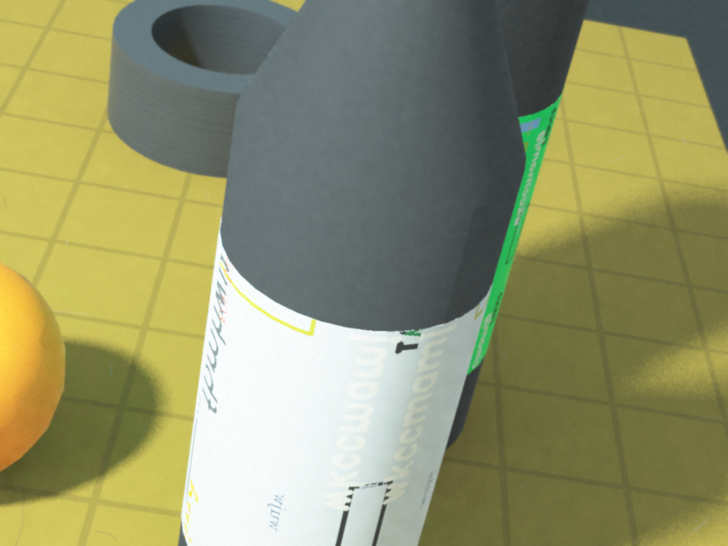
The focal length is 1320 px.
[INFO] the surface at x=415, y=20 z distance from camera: 300 millimeters
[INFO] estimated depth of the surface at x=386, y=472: 364 millimeters
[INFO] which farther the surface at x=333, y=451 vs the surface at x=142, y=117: The surface at x=142, y=117
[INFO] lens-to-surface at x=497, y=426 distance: 539 millimeters
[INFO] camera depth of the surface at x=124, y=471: 483 millimeters
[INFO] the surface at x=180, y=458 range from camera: 493 millimeters
